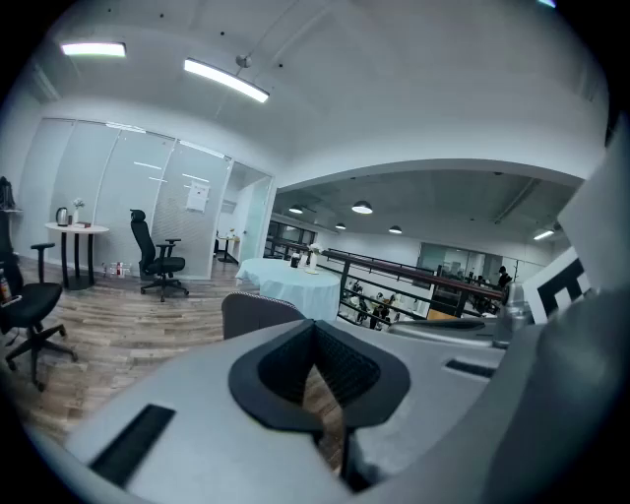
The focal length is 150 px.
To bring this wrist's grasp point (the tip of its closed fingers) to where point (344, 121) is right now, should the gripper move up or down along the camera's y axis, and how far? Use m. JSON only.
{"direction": "up", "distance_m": 2.164}

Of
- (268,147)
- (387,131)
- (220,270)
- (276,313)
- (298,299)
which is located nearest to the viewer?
(276,313)

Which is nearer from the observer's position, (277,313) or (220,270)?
(277,313)

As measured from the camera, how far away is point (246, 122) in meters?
2.245

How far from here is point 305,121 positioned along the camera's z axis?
7.779ft

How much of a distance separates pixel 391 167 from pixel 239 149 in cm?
265.9

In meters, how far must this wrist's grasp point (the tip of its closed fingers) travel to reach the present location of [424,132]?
2.113

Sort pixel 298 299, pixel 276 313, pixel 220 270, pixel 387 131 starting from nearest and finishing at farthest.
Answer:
1. pixel 276 313
2. pixel 298 299
3. pixel 387 131
4. pixel 220 270

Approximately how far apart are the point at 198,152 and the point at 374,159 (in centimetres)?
280.5

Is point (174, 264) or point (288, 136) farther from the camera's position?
point (288, 136)

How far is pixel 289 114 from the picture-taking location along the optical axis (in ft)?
7.424

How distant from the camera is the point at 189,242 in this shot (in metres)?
2.115

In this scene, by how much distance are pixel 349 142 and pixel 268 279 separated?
2.177 meters

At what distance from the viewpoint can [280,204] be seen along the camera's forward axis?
17.276 feet

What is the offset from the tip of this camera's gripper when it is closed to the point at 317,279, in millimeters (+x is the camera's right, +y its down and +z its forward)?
(31, 211, 1217)

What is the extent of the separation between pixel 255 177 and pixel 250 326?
3441mm

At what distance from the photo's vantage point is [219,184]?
2301 millimetres

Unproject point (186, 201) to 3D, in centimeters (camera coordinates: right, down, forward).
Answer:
(-210.4, -81.3, 196.3)

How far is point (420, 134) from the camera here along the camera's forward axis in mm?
1188

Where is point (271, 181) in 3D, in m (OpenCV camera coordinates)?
(-0.903, -1.480, 2.973)

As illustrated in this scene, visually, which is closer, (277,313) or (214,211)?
(277,313)

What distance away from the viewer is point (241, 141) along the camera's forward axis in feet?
7.631

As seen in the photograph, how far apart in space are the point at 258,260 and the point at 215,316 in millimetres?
880

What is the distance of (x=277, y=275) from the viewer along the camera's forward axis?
1175 millimetres

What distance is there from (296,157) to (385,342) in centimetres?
339.5

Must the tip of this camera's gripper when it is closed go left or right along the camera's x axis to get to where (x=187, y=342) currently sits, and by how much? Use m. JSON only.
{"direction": "left", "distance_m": 1.121}

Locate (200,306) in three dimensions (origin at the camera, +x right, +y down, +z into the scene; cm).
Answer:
(-143.4, 72.2, 155.6)
